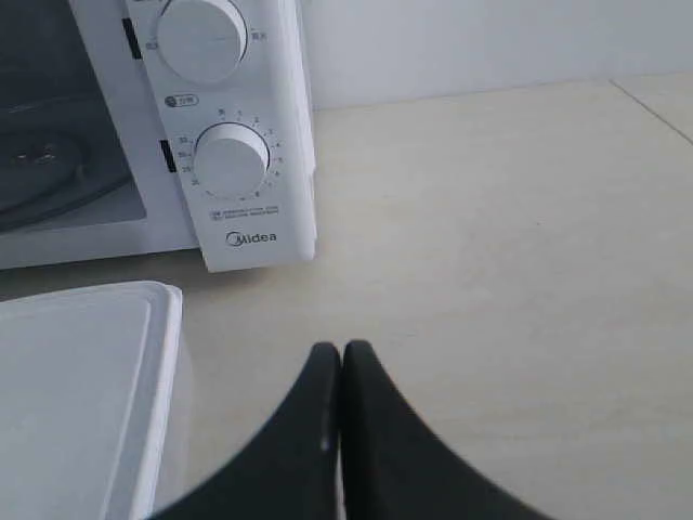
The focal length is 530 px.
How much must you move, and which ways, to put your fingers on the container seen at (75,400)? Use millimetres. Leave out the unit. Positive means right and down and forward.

[-129, +94, +118]

